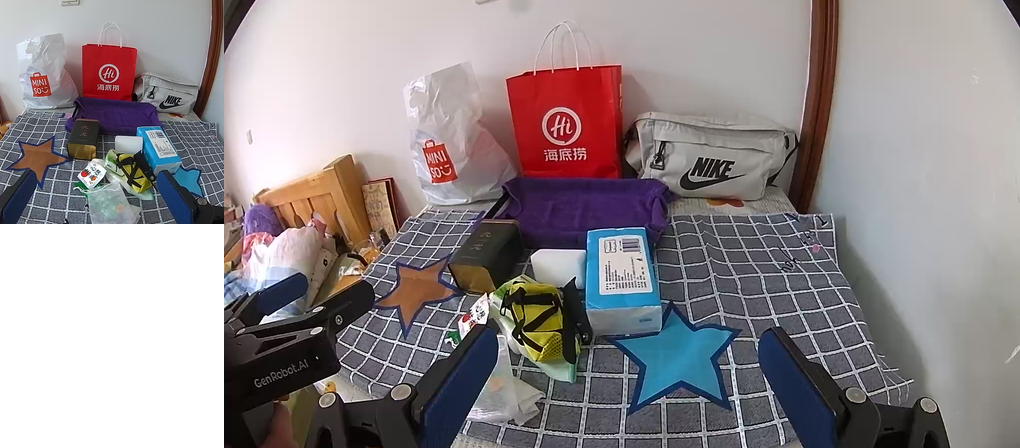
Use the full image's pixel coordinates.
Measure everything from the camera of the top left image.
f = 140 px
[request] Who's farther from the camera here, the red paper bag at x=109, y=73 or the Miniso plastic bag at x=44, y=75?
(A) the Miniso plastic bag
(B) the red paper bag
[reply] B
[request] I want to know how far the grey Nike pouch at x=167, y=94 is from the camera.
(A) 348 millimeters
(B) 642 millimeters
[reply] B
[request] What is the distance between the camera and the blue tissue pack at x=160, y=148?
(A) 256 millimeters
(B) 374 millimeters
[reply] B
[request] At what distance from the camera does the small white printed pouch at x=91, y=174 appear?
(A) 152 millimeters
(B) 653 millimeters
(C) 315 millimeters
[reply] C
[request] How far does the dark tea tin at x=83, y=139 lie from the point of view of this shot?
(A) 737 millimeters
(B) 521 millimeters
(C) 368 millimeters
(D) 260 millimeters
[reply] C
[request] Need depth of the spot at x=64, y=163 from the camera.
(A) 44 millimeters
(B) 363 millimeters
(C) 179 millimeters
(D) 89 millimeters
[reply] B
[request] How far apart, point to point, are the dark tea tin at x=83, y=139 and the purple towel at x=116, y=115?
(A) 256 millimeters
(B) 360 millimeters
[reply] A
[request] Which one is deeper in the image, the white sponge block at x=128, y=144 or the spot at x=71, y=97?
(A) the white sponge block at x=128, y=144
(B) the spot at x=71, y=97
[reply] B
